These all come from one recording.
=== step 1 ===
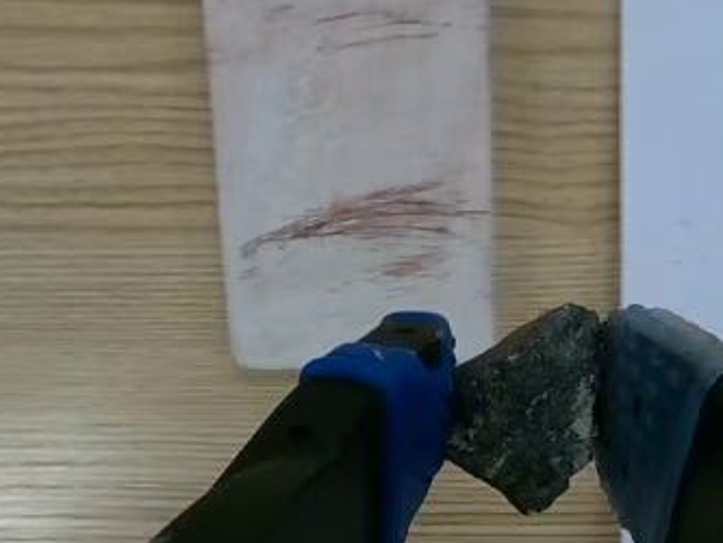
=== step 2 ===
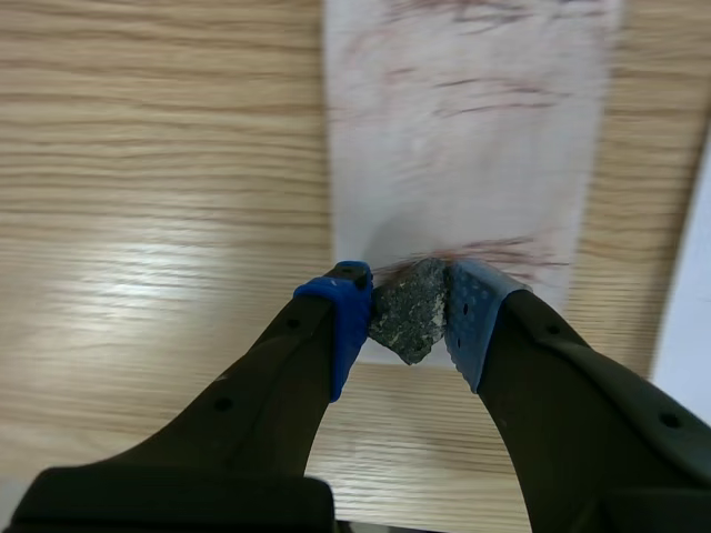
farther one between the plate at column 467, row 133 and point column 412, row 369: point column 412, row 369
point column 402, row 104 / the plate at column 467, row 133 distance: 1.6 cm
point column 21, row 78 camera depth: 12.0 cm
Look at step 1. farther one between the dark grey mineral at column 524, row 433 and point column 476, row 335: point column 476, row 335
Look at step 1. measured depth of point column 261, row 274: 19.5 cm
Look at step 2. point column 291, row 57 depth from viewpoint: 10.9 cm
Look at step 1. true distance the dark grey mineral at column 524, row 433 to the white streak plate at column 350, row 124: 8.8 cm
